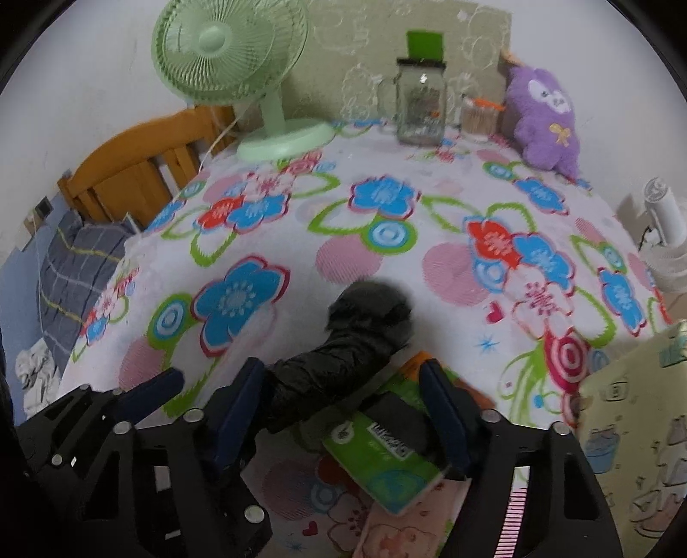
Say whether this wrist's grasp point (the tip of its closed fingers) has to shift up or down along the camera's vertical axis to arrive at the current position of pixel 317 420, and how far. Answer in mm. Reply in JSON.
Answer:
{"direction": "down", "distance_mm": 35}

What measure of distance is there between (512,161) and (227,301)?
17.10 inches

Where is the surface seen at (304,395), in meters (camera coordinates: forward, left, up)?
(0.115, 0.017, -0.046)

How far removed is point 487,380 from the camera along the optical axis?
0.14 meters

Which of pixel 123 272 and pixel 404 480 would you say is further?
pixel 123 272

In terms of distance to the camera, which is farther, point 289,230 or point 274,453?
point 289,230

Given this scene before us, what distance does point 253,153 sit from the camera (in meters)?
0.36

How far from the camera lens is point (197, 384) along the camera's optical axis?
15.6 centimetres

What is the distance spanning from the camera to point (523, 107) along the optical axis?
269mm

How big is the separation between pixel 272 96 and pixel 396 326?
0.40m

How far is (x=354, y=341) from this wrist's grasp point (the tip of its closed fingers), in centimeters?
1.5

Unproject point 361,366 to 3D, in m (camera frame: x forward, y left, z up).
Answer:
(0.124, -0.010, -0.035)

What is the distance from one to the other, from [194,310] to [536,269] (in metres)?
0.29

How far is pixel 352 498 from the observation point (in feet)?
0.36

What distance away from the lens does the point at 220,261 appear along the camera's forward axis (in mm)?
227

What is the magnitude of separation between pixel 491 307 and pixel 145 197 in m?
0.89

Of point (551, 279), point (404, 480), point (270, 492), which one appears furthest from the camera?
point (551, 279)

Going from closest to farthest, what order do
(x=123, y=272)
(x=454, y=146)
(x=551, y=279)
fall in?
(x=551, y=279) < (x=123, y=272) < (x=454, y=146)

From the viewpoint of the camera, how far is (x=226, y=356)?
0.17 m

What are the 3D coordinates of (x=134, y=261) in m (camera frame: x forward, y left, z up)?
(0.250, 0.254, 0.040)

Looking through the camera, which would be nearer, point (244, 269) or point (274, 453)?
point (274, 453)

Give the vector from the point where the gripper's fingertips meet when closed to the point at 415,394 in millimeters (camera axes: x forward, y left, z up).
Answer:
(-11, -35, -12)

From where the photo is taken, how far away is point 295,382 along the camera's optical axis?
0.12 meters

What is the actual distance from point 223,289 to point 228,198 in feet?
0.52

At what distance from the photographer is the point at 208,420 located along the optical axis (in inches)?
2.83

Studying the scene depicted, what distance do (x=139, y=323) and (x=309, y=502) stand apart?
0.21m

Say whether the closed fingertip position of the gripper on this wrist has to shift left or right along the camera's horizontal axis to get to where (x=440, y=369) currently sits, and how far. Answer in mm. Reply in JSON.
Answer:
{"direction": "right", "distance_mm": 41}
